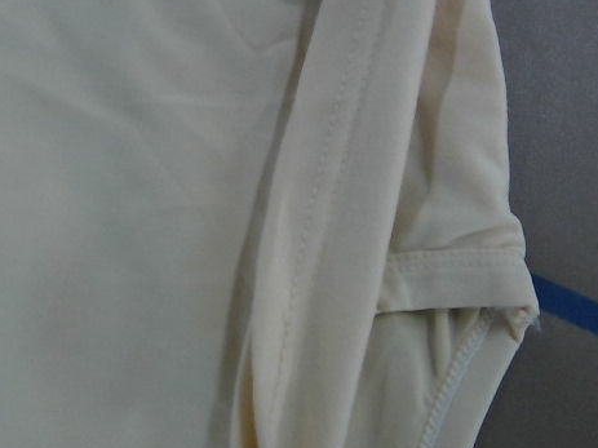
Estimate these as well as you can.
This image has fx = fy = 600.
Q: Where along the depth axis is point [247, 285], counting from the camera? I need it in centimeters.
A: 19 centimeters.
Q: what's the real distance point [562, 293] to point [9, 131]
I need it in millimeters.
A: 189 millimeters.
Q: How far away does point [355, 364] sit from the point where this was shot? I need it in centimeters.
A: 18 centimeters.
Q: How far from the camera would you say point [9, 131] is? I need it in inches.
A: 8 inches.
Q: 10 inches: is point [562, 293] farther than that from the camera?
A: No.
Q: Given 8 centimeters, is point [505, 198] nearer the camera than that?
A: No.
